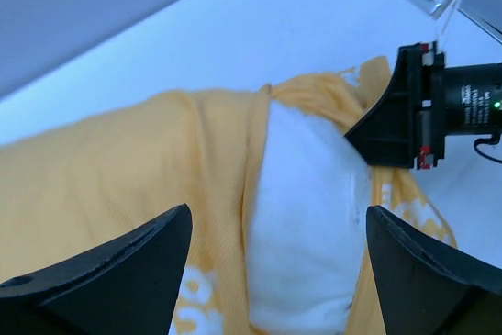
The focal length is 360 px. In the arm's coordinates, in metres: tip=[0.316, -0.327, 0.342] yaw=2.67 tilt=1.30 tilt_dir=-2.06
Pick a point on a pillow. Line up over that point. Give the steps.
Pillow: at (303, 221)
Going straight down, the gripper lands at: (279, 261)
Error right in the picture ≈ 0.016 m
Error up in the picture ≈ 0.030 m
Picture right, in the arm's axes = (cos(yaw), sin(yaw)) = (cos(2.67), sin(2.67)) = (-0.891, 0.454)
Picture up, in the arm's axes = (-sin(yaw), cos(yaw)) = (-0.454, -0.891)
Move = error right * picture right + error up * picture up = 0.016 * (-0.891, 0.454) + 0.030 * (-0.454, -0.891) = (-0.028, -0.019) m
Target = tip + move = (0.316, -0.327) + (-0.028, -0.019) = (0.288, -0.346) m
Distance to move = sqrt((-0.028)^2 + (-0.019)^2) = 0.034 m
Lined up already (within 0.02 m)? 0.034 >= 0.02, so no
